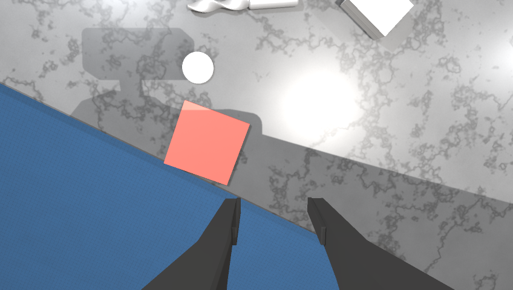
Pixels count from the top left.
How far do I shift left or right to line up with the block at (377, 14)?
79 mm to the right
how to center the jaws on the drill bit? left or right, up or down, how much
22 mm to the left and 124 mm up
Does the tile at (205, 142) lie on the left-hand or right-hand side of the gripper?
Left
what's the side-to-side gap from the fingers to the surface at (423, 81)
128 mm to the right
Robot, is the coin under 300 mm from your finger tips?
Yes
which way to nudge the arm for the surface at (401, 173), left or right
Right
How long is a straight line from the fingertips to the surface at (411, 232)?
179 mm
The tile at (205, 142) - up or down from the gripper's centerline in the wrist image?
Up
